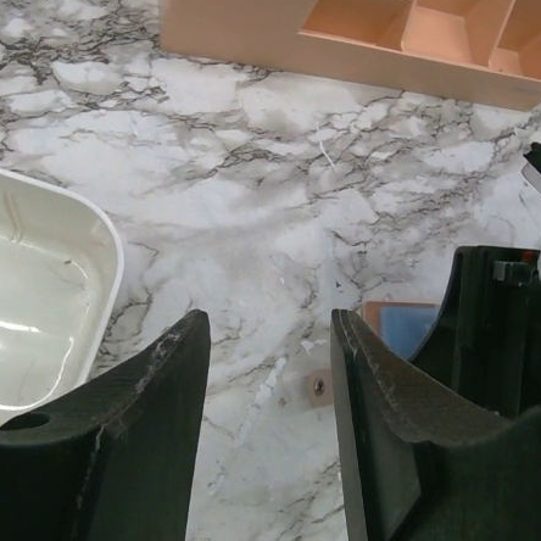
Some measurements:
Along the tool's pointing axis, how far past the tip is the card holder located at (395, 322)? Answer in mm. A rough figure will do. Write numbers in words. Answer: one hundred twelve millimetres
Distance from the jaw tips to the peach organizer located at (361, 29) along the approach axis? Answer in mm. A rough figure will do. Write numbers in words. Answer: two hundred eighty-seven millimetres
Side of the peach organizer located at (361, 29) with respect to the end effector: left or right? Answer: right
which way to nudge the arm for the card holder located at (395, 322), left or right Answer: right
